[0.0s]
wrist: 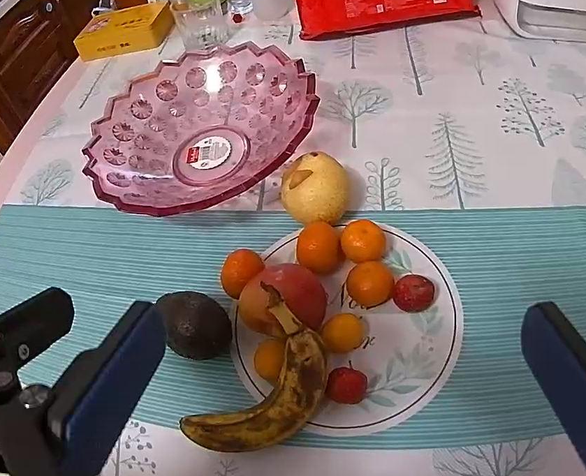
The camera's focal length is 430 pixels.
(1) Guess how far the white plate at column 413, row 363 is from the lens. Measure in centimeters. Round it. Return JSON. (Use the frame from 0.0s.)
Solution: {"estimate_cm": 34}
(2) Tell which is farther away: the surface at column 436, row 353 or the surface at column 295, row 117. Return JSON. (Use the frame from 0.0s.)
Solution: {"estimate": "surface at column 295, row 117"}
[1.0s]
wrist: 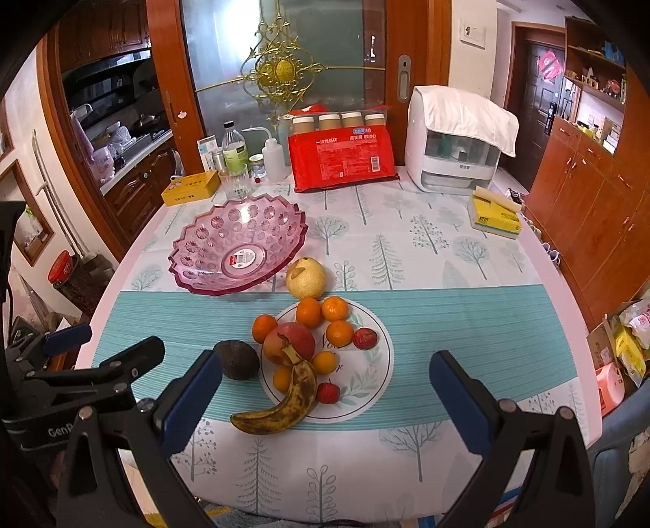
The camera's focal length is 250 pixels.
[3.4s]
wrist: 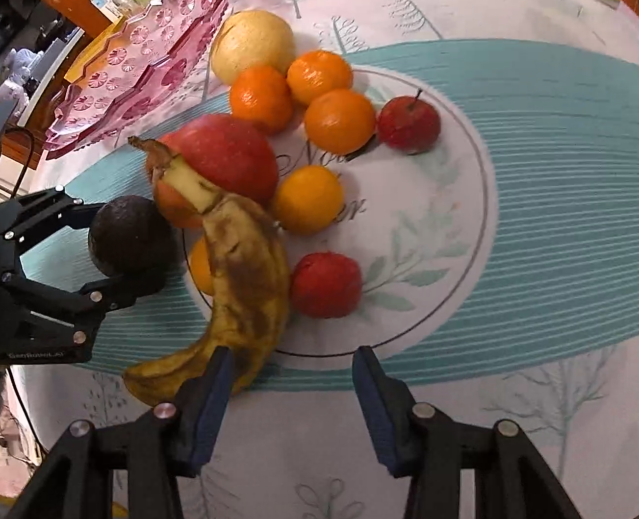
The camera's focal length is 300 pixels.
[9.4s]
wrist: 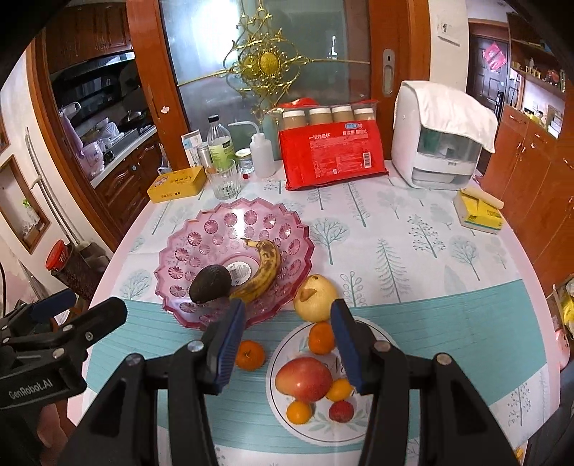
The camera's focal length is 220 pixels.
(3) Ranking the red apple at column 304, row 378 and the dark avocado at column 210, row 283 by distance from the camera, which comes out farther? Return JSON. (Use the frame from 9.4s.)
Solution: {"estimate": "dark avocado"}
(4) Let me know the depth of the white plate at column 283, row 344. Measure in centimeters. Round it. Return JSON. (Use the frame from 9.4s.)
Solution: {"estimate_cm": 31}
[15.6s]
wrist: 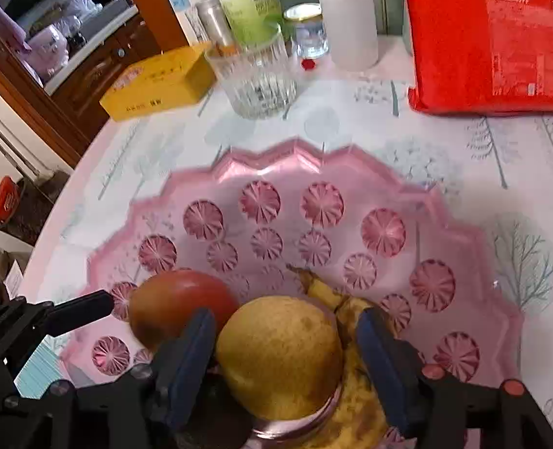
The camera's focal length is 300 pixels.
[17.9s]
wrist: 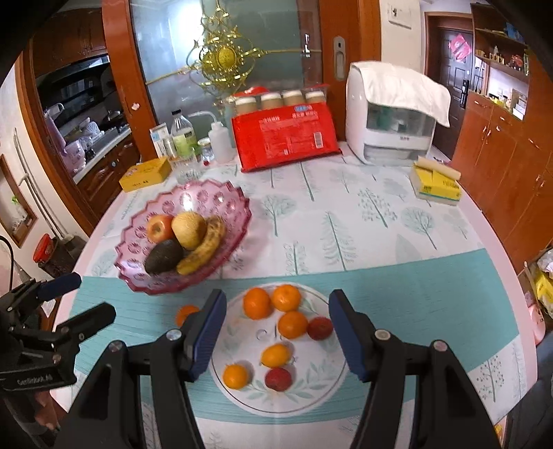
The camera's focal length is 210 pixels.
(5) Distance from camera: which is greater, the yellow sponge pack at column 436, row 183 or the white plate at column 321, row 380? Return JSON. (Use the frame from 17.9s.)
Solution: {"estimate": "yellow sponge pack"}
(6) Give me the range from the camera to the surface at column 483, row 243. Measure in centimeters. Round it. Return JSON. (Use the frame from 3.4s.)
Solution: {"estimate_cm": 14}
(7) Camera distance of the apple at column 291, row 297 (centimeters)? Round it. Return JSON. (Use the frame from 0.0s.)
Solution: {"estimate_cm": 32}
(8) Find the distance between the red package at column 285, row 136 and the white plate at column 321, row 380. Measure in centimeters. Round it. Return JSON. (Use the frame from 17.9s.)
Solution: {"estimate_cm": 53}
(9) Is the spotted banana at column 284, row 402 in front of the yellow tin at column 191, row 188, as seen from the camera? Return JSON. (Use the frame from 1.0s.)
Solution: {"estimate": true}
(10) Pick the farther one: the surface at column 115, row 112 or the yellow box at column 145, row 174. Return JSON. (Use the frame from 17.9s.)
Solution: {"estimate": "surface at column 115, row 112"}
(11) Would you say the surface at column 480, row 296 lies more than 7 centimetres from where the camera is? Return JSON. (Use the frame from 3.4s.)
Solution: {"estimate": true}
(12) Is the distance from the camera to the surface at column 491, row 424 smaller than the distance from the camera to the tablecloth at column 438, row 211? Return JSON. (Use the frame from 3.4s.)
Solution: {"estimate": true}
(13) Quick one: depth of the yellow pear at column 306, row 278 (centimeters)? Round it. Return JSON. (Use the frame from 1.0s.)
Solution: {"estimate_cm": 38}
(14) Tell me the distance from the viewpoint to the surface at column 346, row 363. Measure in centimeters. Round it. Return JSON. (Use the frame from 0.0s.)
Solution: {"estimate_cm": 35}
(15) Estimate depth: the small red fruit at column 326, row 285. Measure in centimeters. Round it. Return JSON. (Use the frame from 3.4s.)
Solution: {"estimate_cm": 13}
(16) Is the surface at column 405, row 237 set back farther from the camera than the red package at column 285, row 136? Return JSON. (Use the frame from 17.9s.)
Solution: {"estimate": false}
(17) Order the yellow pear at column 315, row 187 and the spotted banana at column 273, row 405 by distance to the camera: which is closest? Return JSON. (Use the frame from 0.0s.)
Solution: {"estimate": "spotted banana"}
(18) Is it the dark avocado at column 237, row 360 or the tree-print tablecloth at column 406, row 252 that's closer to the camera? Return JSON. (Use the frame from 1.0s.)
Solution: {"estimate": "dark avocado"}
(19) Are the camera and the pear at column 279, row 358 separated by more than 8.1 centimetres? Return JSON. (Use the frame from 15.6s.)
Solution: {"estimate": true}
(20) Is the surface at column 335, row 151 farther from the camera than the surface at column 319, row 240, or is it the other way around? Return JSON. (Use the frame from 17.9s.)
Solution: {"estimate": "surface at column 335, row 151"}
